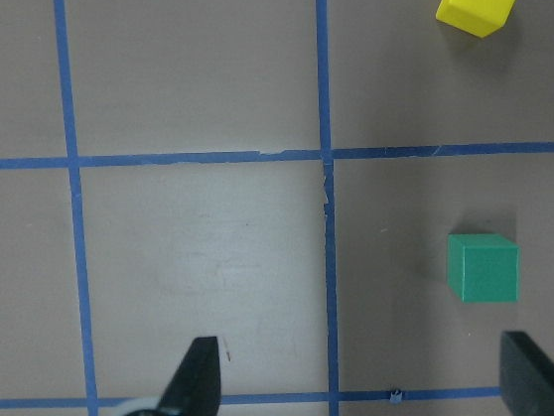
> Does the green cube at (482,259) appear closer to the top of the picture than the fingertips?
Yes
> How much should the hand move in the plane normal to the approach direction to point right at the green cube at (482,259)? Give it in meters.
0.126 meters to the right, 0.036 meters down
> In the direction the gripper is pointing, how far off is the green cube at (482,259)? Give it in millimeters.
Approximately 230 millimeters
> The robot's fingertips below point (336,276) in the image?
Yes
